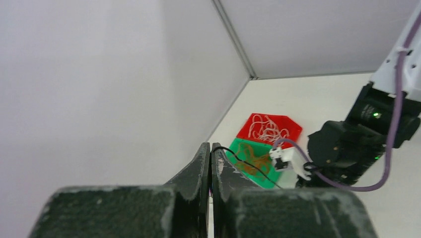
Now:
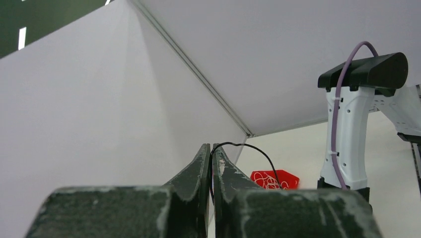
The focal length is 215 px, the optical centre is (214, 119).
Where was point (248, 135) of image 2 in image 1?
[251, 77]
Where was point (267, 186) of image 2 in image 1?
[265, 131]
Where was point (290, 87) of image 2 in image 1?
[317, 25]
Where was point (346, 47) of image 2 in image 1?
out of view
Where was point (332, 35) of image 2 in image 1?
out of view
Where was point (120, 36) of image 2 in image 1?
out of view
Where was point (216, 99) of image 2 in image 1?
[225, 28]
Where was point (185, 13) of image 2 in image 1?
out of view
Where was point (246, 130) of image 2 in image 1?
[251, 72]
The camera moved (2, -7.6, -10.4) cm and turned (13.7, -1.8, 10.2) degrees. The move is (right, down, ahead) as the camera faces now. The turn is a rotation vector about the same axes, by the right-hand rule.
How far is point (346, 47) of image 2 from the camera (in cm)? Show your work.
Match in image 1: out of view, so can't triangulate
Estimated depth: about 76.0 cm
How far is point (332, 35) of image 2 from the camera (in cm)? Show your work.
Match in image 1: out of view, so can't triangulate
Estimated depth: about 75.4 cm
